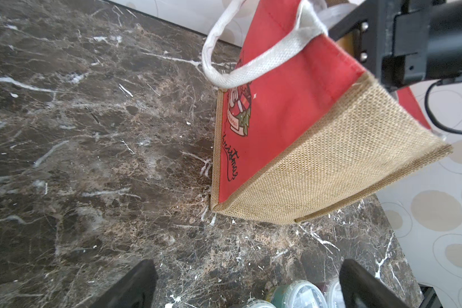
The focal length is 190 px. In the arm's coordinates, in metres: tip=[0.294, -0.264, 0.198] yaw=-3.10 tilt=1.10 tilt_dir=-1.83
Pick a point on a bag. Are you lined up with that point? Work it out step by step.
Bag: pixel (318, 138)
Spot straight below the gripper: (170, 281)
Offset right in the image ≈ 0.061 m
Offset up in the image ≈ 0.094 m
Image right, in the arm's axes = (cos(yaw), sin(yaw)) = (cos(-3.10), sin(-3.10)) = (-0.999, -0.042)
Image up, in the arm's axes = (-sin(yaw), cos(yaw)) = (0.042, -0.999)
Move = offset right * image right + offset up * image up = 0.061 * (-0.999, -0.042) + 0.094 * (0.042, -0.999) = (-0.057, -0.096) m
Target = tip + move = (0.294, -0.264) + (-0.057, -0.096) = (0.237, -0.360) m
Distance to move = sqrt((-0.057)^2 + (-0.096)^2) = 0.112 m
Lined up (within 0.02 m)? 0.112 >= 0.02, so no
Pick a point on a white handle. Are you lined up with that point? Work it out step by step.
White handle: pixel (308, 28)
Spot straight below the gripper: (170, 281)
Offset right in the image ≈ 0.020 m
Offset up in the image ≈ 0.146 m
Image right, in the arm's axes = (cos(yaw), sin(yaw)) = (cos(-3.10), sin(-3.10)) = (-0.999, -0.042)
Image up, in the arm's axes = (-sin(yaw), cos(yaw)) = (0.042, -0.999)
Move = offset right * image right + offset up * image up = 0.020 * (-0.999, -0.042) + 0.146 * (0.042, -0.999) = (-0.014, -0.147) m
Target = tip + move = (0.294, -0.264) + (-0.014, -0.147) = (0.280, -0.411) m
Distance to move = sqrt((-0.014)^2 + (-0.147)^2) = 0.148 m
Lined up (within 0.02 m)? 0.148 >= 0.02, so no
